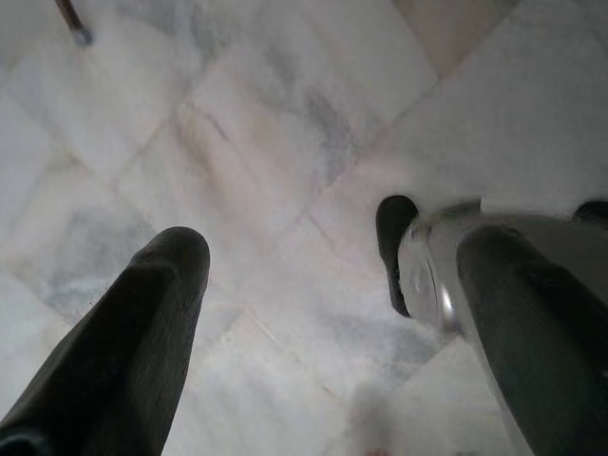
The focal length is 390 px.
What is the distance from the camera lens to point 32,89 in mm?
634

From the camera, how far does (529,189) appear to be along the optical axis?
569mm

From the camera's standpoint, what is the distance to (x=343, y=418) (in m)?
0.632

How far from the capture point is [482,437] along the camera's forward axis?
24.01 inches

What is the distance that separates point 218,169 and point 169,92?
5.76 inches

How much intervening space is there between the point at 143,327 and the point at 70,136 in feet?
2.301

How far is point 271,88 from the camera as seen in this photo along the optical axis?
0.596 metres

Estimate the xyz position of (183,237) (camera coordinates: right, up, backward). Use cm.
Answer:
(-3.0, -0.2, -9.3)

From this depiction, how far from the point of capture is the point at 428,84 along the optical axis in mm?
572

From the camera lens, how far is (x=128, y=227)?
25.19 inches

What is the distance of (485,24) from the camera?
0.558 metres

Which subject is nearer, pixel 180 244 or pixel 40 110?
pixel 180 244

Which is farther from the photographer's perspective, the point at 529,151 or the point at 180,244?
the point at 529,151

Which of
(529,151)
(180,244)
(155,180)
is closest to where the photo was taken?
(180,244)

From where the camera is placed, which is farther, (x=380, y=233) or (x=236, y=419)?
(x=236, y=419)

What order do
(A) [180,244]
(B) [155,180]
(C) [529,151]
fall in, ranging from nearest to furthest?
(A) [180,244]
(C) [529,151]
(B) [155,180]

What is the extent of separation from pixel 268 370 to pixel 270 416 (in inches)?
3.16

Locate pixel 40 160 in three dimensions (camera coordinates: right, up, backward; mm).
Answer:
(-452, 114, -645)

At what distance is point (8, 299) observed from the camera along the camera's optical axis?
2.221ft

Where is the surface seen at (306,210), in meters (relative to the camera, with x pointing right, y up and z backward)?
(-0.001, 0.026, -0.607)

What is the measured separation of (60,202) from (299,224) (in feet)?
1.352

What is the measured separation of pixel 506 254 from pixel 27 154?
30.56 inches

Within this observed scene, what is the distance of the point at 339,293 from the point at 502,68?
1.364 feet
